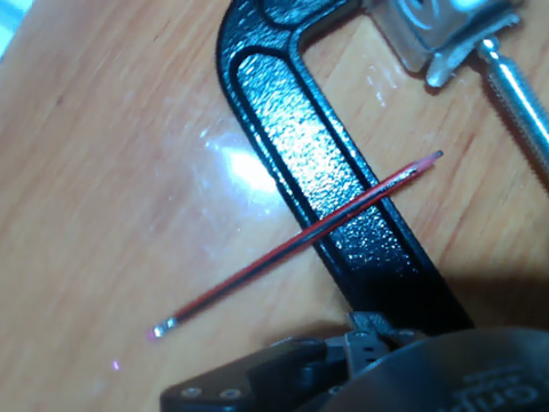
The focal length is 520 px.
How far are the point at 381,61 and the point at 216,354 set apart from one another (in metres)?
0.18

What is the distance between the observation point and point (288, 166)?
0.884 feet

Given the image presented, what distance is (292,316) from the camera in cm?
27.6

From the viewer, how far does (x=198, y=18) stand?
0.942 feet

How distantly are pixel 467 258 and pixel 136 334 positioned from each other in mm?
182

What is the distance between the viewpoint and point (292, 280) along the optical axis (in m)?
0.28

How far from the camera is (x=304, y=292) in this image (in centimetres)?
27.7

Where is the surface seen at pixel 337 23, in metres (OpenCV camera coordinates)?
(0.035, -0.100, 0.285)

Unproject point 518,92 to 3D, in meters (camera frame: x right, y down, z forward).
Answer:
(0.121, -0.056, 0.256)

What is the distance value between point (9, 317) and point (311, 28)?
8.81 inches

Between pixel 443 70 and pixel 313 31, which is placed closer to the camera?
pixel 443 70

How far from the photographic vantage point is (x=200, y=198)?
28.2 centimetres

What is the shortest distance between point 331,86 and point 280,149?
0.155ft

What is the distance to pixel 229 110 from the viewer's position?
0.931 ft

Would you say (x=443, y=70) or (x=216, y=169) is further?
(x=216, y=169)

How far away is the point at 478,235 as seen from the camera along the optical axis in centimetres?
27.6

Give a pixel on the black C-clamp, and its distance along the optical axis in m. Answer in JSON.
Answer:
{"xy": [327, 183], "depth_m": 0.268}
